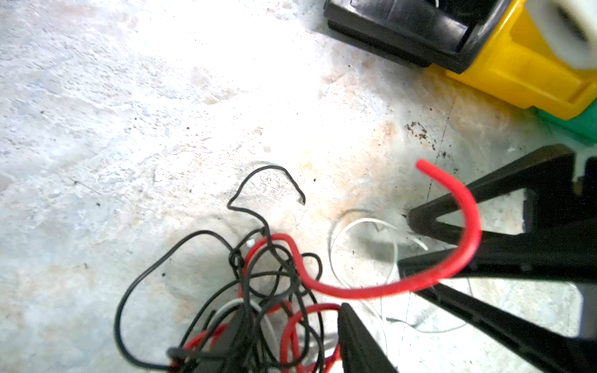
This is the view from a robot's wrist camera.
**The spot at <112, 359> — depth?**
93 mm

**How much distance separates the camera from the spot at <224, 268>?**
113 mm

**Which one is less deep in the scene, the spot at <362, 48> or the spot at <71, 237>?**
the spot at <71, 237>

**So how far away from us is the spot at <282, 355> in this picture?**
97 mm

